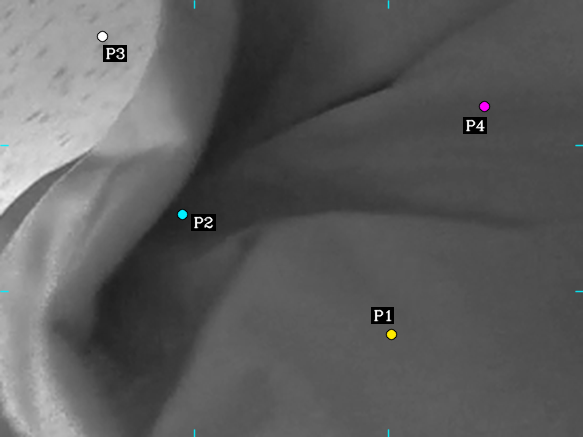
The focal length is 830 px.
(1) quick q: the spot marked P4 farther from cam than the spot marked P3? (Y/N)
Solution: N
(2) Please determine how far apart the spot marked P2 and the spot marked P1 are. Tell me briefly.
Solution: approx 2.4 in
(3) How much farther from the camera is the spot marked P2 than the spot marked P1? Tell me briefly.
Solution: Estimated 1.3 in.
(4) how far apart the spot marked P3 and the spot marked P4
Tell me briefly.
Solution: ~5.6 in
